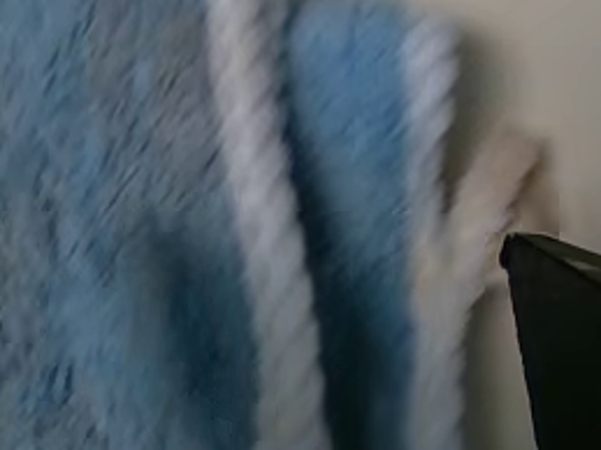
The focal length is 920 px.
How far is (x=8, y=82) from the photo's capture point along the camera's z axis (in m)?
0.156

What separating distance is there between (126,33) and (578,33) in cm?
8.1

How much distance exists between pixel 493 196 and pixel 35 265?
0.077 metres

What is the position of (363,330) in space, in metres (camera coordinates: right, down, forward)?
(0.010, 0.017, 0.149)

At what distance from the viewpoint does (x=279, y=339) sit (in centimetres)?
13.5

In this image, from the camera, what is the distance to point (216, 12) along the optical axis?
144 mm

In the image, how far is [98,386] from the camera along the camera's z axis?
5.67 inches

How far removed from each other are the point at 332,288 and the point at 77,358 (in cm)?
4.3

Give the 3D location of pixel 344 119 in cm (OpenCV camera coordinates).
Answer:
(0.7, -1.7, 14.6)

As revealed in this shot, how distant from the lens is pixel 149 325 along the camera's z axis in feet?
0.469

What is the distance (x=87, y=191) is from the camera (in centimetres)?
14.8

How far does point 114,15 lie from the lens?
0.151 meters

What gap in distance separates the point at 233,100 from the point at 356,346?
0.044 meters

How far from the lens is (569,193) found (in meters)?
0.164

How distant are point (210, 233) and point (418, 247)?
3.3 cm

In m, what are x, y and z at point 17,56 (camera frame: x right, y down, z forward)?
(-0.050, -0.030, 0.156)

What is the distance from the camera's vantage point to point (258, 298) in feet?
0.448
